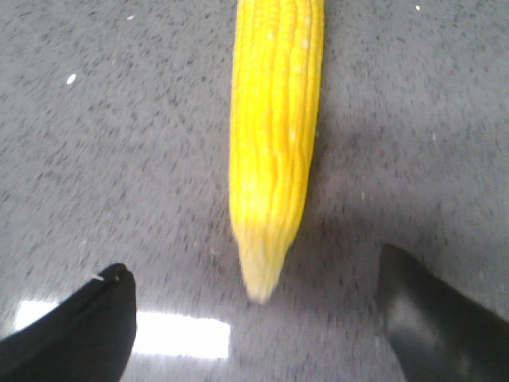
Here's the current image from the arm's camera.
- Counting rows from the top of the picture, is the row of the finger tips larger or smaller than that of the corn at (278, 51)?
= larger
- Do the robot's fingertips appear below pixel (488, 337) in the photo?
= no
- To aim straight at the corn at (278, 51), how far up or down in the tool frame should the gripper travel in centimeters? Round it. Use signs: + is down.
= -6
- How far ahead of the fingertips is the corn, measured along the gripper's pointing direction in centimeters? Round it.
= 12
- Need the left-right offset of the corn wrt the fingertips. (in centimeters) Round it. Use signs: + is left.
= -1
